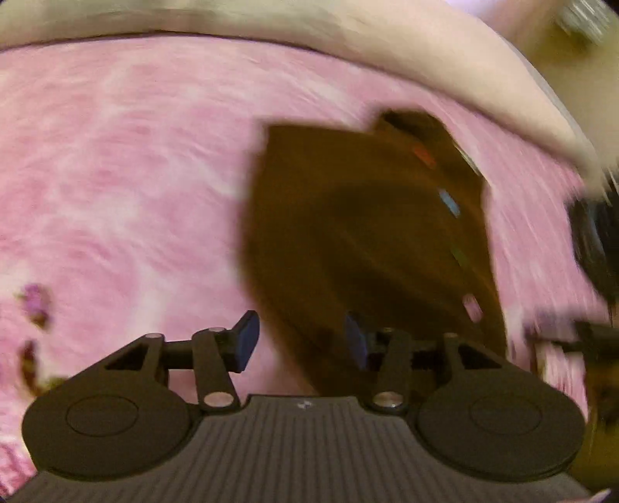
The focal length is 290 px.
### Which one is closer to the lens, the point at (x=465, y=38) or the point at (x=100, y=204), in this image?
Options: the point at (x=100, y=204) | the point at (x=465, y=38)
the point at (x=100, y=204)

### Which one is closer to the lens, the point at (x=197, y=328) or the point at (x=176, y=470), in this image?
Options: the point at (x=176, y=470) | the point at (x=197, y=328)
the point at (x=176, y=470)

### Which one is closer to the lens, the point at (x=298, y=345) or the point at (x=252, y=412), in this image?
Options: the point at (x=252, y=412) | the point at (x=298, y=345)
the point at (x=252, y=412)

